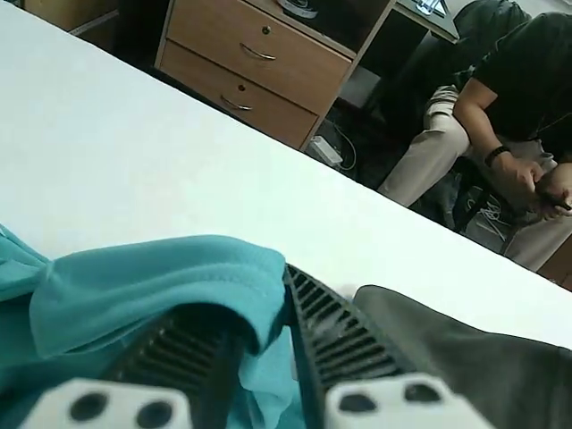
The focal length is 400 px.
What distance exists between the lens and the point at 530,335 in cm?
42.1

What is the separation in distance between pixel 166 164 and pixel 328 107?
33.32 inches

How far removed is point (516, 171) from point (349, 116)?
3.120ft

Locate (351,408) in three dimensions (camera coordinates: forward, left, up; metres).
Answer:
(0.072, -0.010, -0.035)

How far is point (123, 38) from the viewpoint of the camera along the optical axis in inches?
58.23

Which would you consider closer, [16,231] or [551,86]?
[16,231]

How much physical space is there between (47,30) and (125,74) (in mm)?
91

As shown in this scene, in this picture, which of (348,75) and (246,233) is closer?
(246,233)

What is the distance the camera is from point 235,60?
1088 mm

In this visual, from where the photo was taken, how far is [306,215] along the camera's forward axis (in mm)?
398

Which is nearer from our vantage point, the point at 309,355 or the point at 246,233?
the point at 309,355

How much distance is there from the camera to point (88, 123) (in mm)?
356

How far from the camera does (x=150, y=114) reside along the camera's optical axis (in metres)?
0.399

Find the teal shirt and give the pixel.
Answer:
(153, 286)

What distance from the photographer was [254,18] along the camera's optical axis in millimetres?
1015

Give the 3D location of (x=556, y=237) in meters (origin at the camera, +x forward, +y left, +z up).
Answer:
(1.296, -0.840, -0.073)

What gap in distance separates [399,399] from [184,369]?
0.045 meters

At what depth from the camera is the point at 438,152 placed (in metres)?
1.209
